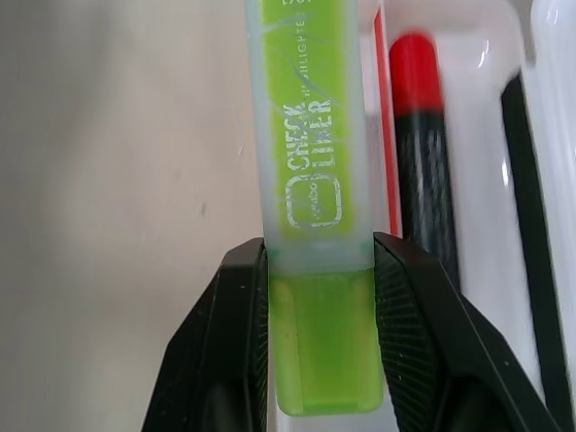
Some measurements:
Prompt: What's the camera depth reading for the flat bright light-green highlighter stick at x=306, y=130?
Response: roughly 8.6 cm

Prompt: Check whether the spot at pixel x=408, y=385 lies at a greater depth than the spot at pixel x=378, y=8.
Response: no

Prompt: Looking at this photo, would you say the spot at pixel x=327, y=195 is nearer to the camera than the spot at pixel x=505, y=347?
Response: no

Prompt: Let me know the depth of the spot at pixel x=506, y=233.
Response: roughly 13.5 cm

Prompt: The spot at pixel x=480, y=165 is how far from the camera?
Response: roughly 13.8 cm

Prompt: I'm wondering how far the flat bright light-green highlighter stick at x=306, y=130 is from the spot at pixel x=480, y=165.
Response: roughly 8.1 cm

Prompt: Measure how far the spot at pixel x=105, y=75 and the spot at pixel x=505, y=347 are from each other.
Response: roughly 15.3 cm

